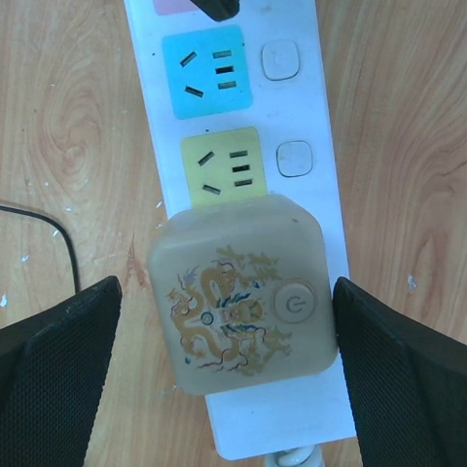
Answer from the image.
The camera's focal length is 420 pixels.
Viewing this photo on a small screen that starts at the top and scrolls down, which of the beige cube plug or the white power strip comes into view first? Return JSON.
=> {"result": "the beige cube plug"}
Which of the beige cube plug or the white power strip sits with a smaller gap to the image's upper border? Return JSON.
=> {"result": "the beige cube plug"}
